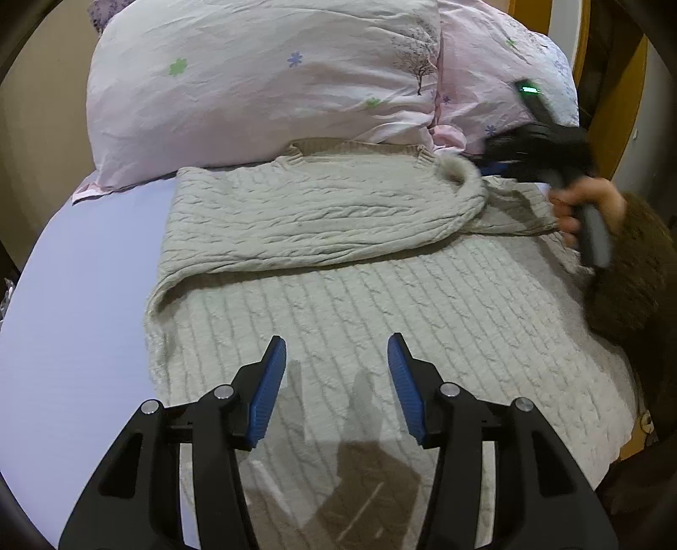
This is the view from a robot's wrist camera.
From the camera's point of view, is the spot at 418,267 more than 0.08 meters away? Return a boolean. True
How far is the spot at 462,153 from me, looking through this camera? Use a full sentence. From the lens, the spot at 462,153 is about 38.1 centimeters away.
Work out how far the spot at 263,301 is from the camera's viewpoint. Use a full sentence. The distance between the lens and the spot at 263,301 is 16.0 centimeters.
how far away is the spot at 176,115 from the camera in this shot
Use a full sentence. The range from the camera to the spot at 176,115 is 20.6 centimeters.
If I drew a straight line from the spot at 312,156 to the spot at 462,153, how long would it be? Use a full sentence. The actual distance between the spot at 312,156 and the spot at 462,153 is close to 27.0 centimeters.
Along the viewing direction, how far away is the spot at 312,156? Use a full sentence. The spot at 312,156 is at a depth of 29.9 centimeters.
